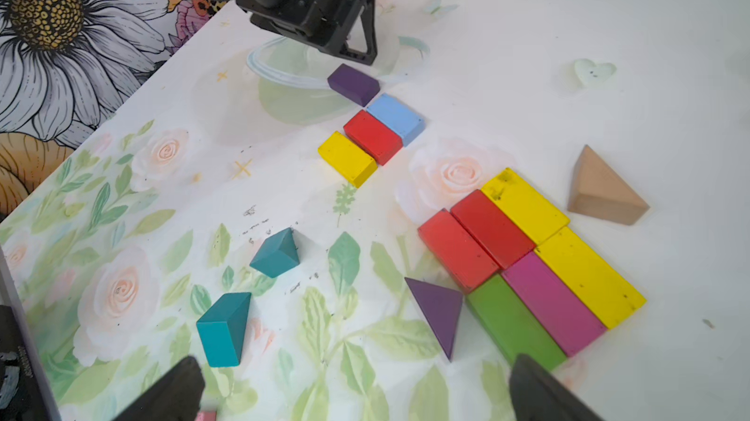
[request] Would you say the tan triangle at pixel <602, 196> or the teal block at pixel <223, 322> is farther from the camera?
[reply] The teal block is the farther one.
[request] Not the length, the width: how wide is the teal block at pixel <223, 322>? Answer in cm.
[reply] 4.0 centimeters or so.
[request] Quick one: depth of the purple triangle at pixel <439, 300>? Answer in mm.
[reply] 217 millimeters or so.
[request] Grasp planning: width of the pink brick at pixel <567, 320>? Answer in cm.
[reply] About 2.9 centimeters, judging by the image.
